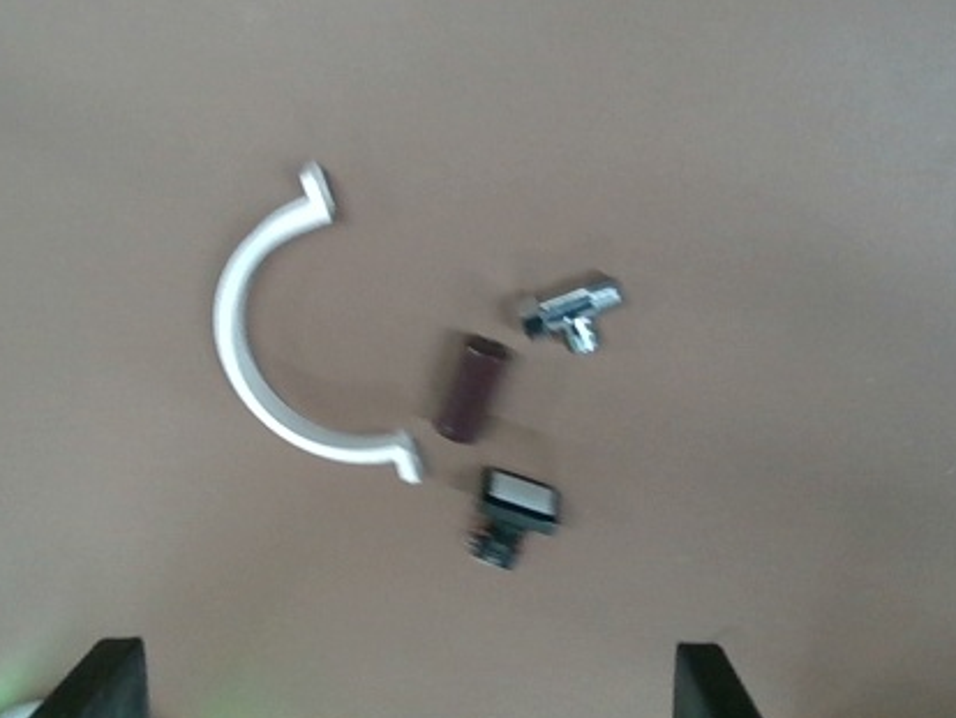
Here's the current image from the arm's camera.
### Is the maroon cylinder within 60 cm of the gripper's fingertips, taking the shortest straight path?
Yes

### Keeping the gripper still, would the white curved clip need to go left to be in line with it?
No

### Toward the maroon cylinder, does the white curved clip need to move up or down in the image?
Down

